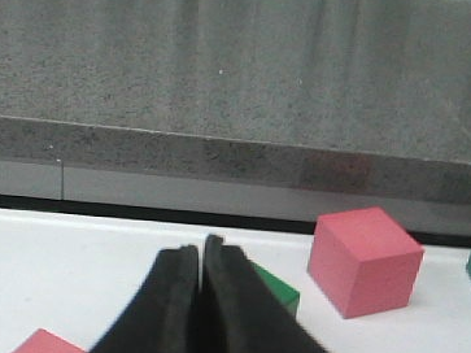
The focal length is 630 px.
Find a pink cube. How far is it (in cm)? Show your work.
Position in the image: (363, 261)
Endpoints: (308, 270), (422, 252)
Size in pixels = sqrt((422 - 308)**2 + (270 - 252)**2) = 115 px
Actual size ~ 9.5 cm
Distance = focal length * actual size / size in pixels = 630 * 9.5 / 115 = 52.0 cm
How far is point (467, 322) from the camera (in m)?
0.515
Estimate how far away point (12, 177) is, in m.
0.584
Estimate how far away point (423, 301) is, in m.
0.532
